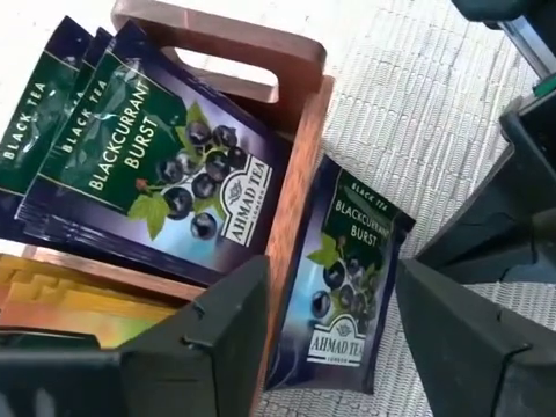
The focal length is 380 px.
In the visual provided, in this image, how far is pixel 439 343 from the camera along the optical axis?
0.078 metres

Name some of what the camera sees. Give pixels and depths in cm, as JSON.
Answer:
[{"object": "wooden tray", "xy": [305, 151], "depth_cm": 12.2}]

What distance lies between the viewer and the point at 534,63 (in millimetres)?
103

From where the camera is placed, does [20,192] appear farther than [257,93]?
No

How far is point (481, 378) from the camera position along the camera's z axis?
0.209 feet

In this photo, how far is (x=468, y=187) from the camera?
168 millimetres

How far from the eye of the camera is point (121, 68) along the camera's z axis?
111mm

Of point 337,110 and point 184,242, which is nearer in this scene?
point 184,242

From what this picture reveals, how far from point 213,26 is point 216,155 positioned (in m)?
0.039

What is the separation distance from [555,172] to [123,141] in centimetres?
12.4

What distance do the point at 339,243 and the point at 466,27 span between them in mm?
142

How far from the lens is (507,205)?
0.383 ft

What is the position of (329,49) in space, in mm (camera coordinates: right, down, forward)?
(26, -80, 188)

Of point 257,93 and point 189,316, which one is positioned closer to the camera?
point 189,316

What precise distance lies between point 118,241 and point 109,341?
0.027 metres

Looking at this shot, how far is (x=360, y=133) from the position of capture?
0.176 m

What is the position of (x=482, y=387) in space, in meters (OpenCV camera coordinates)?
(0.037, 0.032, 0.064)

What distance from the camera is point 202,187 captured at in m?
0.122
